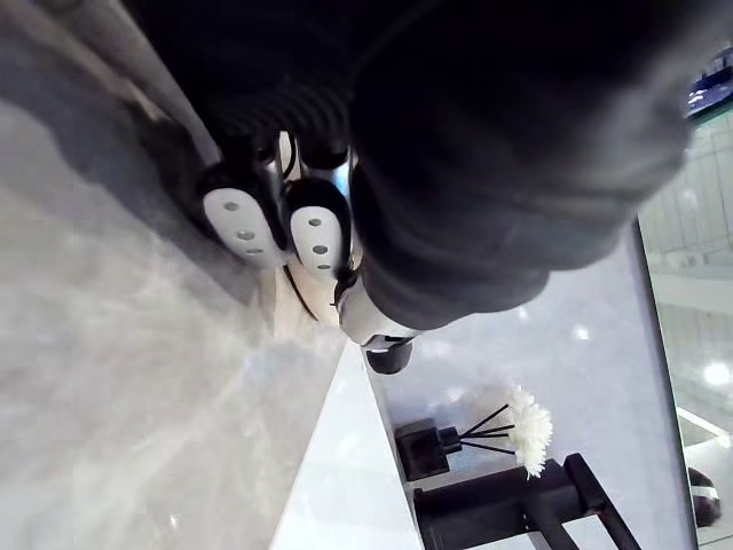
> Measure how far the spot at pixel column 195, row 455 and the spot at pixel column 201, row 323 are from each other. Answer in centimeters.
3.3 cm
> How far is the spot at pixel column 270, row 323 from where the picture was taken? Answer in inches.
5.4 in
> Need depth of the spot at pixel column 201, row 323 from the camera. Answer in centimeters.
9.6 cm
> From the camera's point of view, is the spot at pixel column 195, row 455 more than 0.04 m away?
yes
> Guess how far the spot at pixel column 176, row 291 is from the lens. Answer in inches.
3.5 in
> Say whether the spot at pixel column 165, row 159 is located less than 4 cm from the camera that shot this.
no
